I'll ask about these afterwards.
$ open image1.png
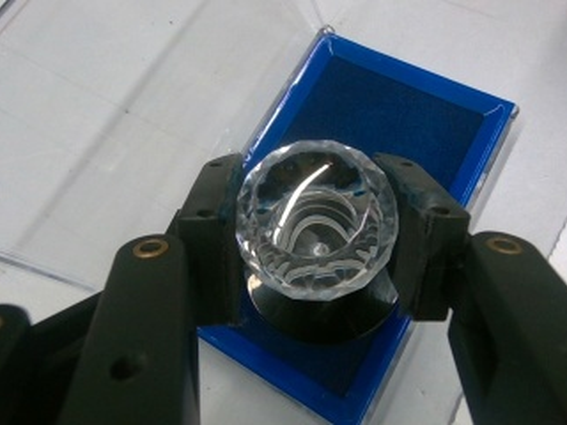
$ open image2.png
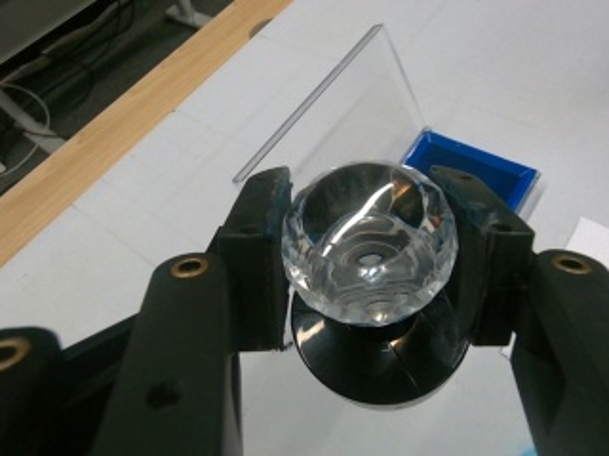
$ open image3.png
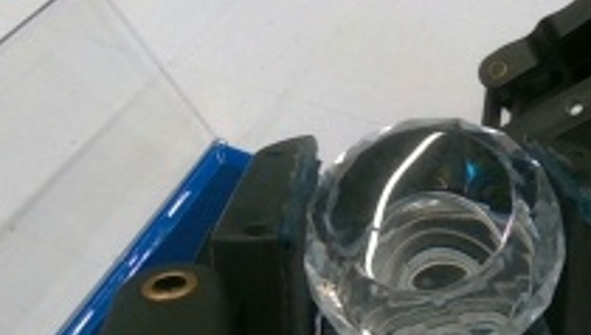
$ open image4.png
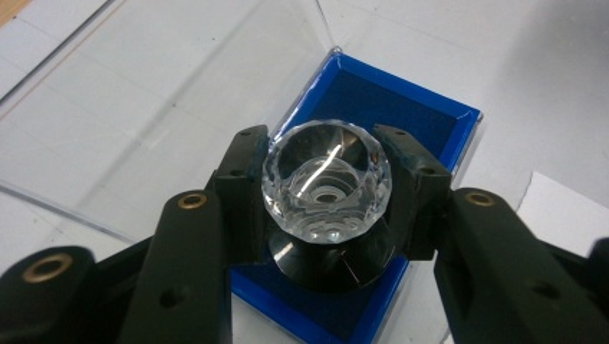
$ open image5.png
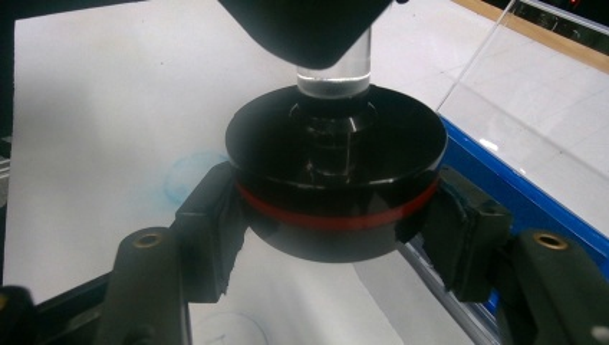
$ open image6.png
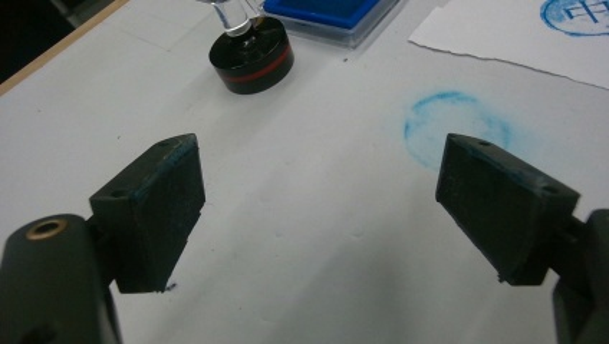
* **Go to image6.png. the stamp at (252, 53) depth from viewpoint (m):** 0.19
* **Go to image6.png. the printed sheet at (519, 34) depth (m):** 0.17
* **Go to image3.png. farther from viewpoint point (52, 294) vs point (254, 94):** point (254, 94)
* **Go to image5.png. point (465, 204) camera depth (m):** 0.07
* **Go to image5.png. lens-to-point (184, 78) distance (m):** 0.27
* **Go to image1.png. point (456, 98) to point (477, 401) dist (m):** 0.12
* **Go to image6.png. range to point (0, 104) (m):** 0.30
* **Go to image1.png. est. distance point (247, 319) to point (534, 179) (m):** 0.12
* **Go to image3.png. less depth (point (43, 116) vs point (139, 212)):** point (43, 116)
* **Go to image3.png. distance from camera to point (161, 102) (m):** 0.27
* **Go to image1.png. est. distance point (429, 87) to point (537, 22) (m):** 0.07
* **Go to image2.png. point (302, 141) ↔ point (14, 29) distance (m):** 1.53
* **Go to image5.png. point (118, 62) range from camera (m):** 0.28
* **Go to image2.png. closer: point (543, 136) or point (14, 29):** point (543, 136)
